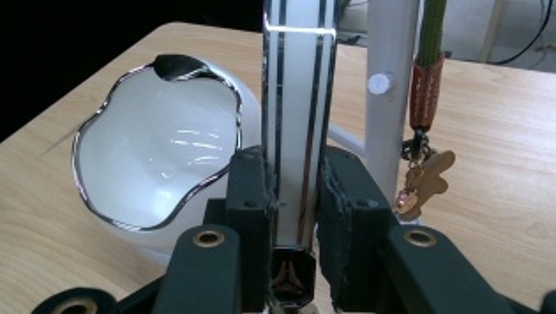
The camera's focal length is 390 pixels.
Tell me the distance from the viewpoint to the white bowl at [152, 159]. Give it in centimeters. Answer in a sentence. Judging by eye, the white bowl at [152, 159] is 30.6 centimetres from the camera.
Depth estimate for the spot at pixel [300, 76], please. Give it in centimeters. Answer in a sentence. The estimated depth of the spot at pixel [300, 76] from the camera is 8.4 centimetres.
i need the depth for the spot at pixel [532, 55]
Give it in centimeters. Answer in a sentence. Measured from the camera, the spot at pixel [532, 55] is 143.6 centimetres away.
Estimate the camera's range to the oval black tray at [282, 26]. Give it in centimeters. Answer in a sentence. I don't see any oval black tray in this image.
